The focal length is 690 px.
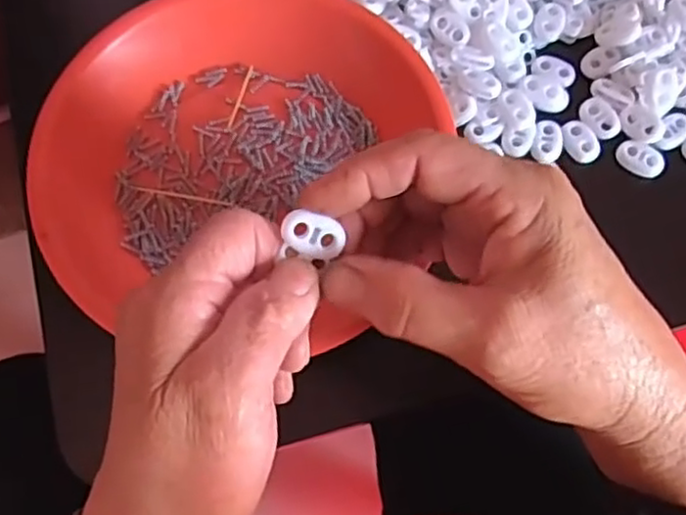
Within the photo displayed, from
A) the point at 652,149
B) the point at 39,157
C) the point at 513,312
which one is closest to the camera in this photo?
the point at 513,312

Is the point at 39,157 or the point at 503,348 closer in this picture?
the point at 503,348

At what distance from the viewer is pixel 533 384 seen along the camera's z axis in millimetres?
216

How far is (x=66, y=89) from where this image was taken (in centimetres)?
32.8

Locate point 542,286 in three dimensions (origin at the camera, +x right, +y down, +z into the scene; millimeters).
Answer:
(60, 9, 213)

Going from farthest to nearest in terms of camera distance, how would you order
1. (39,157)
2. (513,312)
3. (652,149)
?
(652,149) → (39,157) → (513,312)

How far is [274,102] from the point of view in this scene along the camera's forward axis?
355 millimetres

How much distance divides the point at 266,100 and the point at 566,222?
0.190 meters

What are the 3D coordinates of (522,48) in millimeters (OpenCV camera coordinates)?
(94, -110, 364)

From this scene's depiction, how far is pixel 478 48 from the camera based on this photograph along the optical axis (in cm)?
35.6

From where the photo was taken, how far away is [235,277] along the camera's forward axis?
8.89 inches

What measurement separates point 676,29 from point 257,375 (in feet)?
0.952

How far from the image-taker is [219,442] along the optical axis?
0.637ft

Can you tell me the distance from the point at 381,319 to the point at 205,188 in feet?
0.489

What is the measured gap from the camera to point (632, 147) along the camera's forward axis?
34.8 cm

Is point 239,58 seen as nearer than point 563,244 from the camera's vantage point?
No

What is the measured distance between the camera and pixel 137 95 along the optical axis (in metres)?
0.349

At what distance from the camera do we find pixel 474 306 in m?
0.214

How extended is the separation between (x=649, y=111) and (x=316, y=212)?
206 millimetres

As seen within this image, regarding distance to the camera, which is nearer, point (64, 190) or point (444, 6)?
point (64, 190)

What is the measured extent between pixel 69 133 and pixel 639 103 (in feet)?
0.921

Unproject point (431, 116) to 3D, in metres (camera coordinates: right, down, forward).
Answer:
(0.042, -0.068, 0.333)

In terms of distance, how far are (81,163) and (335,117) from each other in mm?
127
